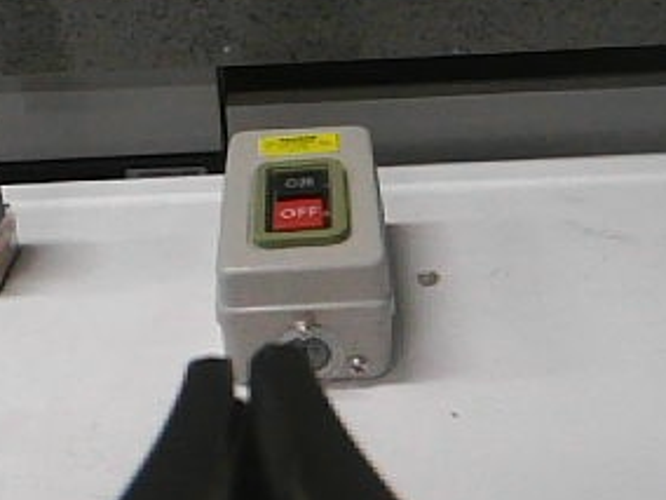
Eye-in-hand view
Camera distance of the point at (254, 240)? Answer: About 38.9 cm.
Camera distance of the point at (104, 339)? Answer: About 43.1 cm.
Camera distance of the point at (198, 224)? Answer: About 49.8 cm.
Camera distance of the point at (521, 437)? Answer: About 38.1 cm.
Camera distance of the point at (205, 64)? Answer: About 49.6 cm.
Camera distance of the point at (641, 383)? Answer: About 40.2 cm.
